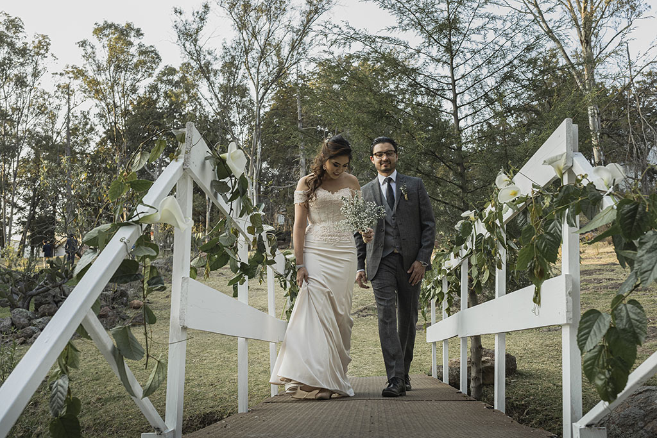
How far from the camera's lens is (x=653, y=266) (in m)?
1.06

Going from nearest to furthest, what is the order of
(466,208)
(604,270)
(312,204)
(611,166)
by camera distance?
(611,166) → (312,204) → (466,208) → (604,270)

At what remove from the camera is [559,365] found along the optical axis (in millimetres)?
6285

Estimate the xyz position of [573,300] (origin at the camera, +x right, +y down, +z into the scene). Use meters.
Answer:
(0.77, 0.26, 1.78)

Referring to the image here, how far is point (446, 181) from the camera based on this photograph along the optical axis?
646 centimetres

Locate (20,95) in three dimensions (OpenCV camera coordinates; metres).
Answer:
(-10.51, -4.21, 19.36)

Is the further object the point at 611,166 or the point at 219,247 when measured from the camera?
the point at 219,247

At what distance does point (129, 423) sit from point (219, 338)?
14.0 ft

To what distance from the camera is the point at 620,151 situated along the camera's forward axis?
1141 centimetres

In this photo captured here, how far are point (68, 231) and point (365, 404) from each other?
9.66 meters

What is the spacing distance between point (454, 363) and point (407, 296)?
78.8 inches

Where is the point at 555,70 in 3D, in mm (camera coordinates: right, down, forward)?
(2528, -1647, 6297)

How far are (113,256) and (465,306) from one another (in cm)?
299

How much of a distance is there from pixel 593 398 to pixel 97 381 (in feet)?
16.7

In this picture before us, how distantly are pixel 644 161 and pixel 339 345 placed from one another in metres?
7.19

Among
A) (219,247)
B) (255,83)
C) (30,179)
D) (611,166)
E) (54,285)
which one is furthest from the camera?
(30,179)

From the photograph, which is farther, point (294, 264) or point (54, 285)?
point (54, 285)

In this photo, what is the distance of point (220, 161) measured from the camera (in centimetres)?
210

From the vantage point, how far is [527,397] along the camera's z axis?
512cm

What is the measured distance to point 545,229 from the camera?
1.58 meters

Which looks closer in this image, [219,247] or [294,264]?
[219,247]

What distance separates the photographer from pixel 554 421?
4434 mm

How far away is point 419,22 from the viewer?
628 centimetres
